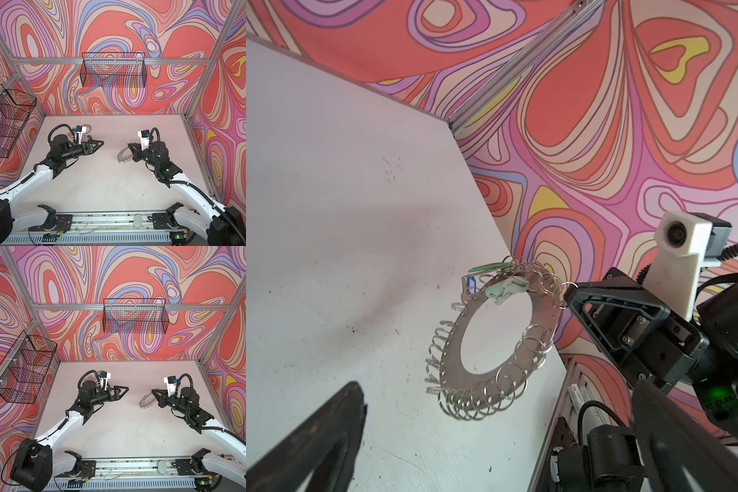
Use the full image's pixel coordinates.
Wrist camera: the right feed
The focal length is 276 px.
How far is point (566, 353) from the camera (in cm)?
79.2
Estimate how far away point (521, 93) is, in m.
0.755
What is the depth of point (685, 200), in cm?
62.3
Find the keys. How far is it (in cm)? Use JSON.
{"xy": [501, 290], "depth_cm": 26.8}
